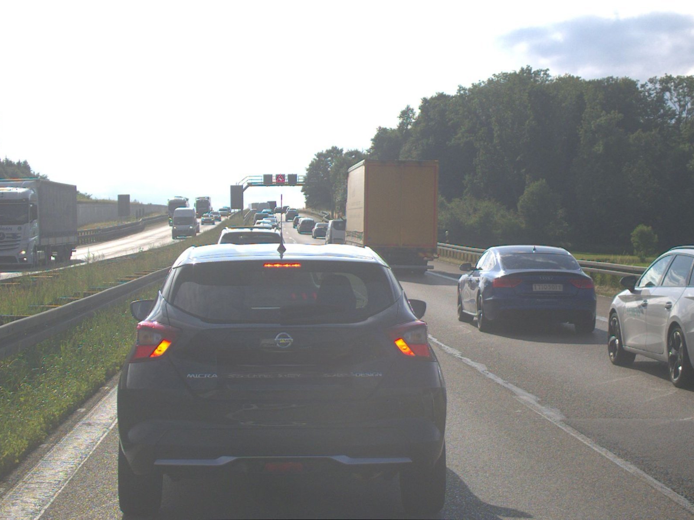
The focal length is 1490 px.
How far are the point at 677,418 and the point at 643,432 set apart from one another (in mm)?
1201

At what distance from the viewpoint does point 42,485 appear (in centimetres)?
900

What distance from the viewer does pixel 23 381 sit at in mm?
12413

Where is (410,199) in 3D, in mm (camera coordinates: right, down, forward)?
(2181, -2040, 50972)

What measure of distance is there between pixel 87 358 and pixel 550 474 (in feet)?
20.7

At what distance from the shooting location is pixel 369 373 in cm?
765

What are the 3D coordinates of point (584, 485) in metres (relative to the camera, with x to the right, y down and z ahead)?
(1.45, 1.38, 9.13)

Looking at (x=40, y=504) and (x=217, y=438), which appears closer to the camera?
(x=217, y=438)

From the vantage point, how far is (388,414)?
24.6ft

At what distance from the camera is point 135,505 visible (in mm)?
7446

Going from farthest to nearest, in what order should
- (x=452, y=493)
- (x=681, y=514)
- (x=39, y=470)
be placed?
(x=39, y=470), (x=452, y=493), (x=681, y=514)

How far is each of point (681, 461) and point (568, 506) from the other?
1970 mm

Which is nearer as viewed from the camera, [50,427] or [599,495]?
[599,495]

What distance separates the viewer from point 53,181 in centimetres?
6886

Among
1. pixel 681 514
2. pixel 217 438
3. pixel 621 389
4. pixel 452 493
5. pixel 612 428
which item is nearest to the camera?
pixel 217 438

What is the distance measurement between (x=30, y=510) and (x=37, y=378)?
4.74 m

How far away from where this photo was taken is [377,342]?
300 inches

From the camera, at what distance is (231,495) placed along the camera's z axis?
8330 millimetres

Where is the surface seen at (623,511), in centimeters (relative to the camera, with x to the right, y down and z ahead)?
(153, 139, 828)

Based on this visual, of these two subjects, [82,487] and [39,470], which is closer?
[82,487]

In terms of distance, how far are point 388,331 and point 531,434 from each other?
4.26 meters

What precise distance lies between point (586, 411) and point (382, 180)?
3815 cm

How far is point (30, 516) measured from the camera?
26.2 ft
